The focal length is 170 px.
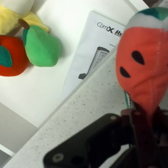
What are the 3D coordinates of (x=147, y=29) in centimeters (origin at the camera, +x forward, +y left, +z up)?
(10.5, -4.0, 3.5)

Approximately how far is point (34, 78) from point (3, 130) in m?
0.132

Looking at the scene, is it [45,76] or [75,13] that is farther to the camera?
[45,76]

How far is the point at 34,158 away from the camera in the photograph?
28.2 cm

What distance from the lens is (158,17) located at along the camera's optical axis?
0.101m

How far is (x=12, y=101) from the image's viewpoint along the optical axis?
0.451m

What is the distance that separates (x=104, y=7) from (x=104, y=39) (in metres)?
0.057

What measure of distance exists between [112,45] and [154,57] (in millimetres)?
238

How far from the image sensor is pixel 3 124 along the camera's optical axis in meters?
0.420

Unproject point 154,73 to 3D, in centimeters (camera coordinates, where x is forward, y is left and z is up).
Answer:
(11.7, -5.0, 0.7)

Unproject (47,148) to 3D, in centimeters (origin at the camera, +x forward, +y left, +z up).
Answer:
(27.0, 5.5, -9.8)

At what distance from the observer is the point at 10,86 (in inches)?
17.08

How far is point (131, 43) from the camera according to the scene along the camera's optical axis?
0.115 m

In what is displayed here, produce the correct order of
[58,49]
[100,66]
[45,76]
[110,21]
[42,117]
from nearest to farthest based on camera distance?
1. [100,66]
2. [110,21]
3. [58,49]
4. [45,76]
5. [42,117]

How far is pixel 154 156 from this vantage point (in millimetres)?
73

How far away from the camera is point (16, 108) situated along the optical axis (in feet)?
1.500

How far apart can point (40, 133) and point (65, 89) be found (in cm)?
15.8

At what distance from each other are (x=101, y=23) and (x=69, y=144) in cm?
28.0

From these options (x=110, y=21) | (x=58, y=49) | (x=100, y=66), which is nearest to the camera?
(x=100, y=66)

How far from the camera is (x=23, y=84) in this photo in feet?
1.394

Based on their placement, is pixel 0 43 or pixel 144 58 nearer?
pixel 144 58

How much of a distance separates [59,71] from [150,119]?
288 mm
